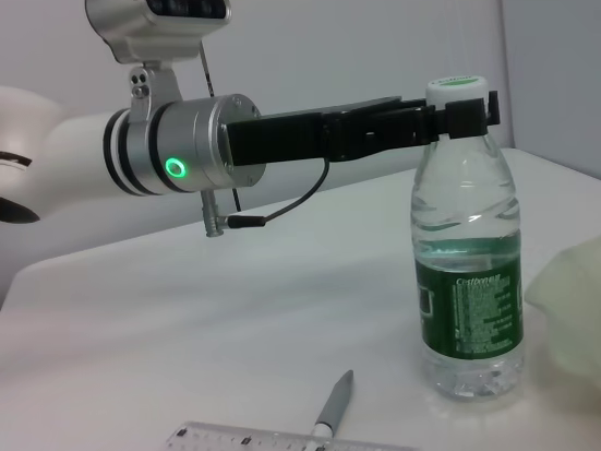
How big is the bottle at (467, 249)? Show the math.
Real size ≈ 14.8 cm
Endpoints: (459, 138), (478, 399)
Size in the image = sqrt((478 - 459)^2 + (399 - 138)^2) = 262 px
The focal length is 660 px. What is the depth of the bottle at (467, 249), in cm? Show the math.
Distance = focal length * real size / size in the image = 660 * 14.8 / 262 = 37.3 cm
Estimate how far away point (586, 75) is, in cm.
68.4
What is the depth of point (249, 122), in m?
0.36
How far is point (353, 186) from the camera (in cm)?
79.5
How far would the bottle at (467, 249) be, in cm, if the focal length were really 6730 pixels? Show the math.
Distance = focal length * real size / size in the image = 6730 * 14.8 / 262 = 380.2 cm
